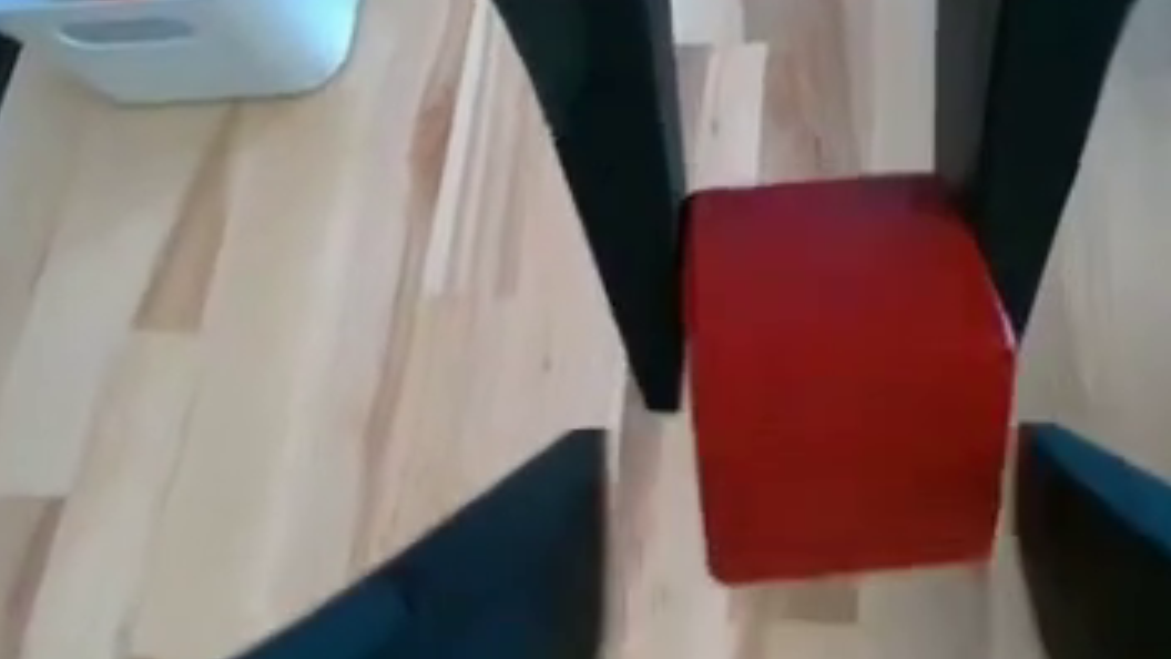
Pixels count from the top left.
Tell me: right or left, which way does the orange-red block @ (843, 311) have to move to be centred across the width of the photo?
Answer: Left
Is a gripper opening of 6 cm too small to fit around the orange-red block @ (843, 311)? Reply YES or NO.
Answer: NO
